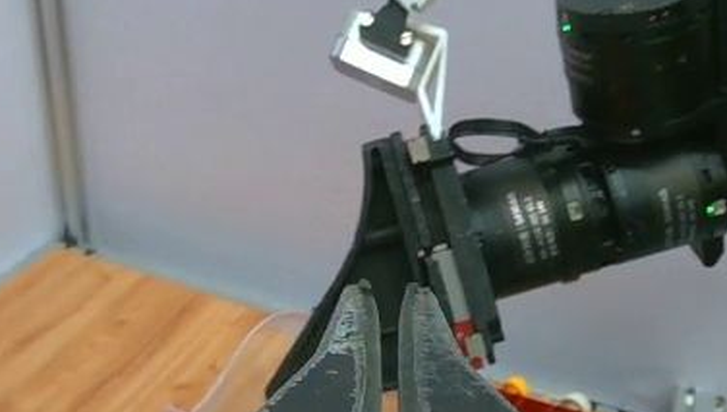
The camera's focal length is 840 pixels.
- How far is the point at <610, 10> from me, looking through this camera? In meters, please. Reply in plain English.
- 0.292 metres.
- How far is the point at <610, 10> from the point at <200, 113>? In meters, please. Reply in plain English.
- About 0.675 metres, straight-line.
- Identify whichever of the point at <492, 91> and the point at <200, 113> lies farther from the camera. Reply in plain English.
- The point at <200, 113>, I'd say.
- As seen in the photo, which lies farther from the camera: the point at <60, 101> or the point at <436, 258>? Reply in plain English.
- My answer is the point at <60, 101>.
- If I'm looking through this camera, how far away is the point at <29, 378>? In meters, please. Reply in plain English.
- Roughly 0.799 metres from the viewpoint.
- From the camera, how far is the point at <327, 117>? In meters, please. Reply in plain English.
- It's 0.856 metres away.
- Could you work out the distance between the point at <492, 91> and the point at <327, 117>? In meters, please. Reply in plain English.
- Straight line: 0.175 metres.
